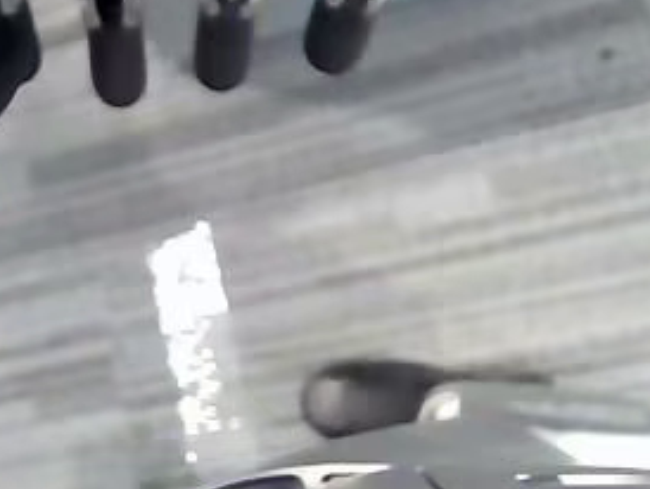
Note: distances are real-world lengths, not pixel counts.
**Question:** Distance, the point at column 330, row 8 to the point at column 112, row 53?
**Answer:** 4.6 centimeters.

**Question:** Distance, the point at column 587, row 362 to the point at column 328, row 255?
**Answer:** 20.6 centimeters.

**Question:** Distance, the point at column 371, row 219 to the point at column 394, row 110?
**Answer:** 9.5 centimeters.

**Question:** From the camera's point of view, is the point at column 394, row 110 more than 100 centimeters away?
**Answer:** No.

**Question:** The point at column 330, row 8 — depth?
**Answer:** 14.4 centimeters.

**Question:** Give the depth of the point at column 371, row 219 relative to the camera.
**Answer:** 60.5 centimeters.

